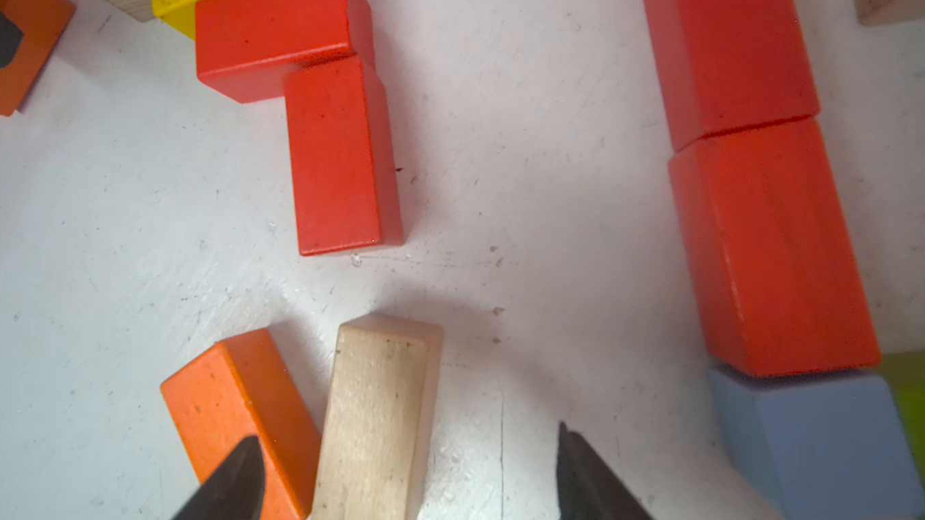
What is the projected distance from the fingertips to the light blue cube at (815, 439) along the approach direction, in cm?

1.4

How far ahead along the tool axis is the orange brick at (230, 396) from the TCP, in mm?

45

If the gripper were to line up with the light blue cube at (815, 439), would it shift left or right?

right

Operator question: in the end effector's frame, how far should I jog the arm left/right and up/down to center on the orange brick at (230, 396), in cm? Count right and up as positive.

-6.3, -3.4

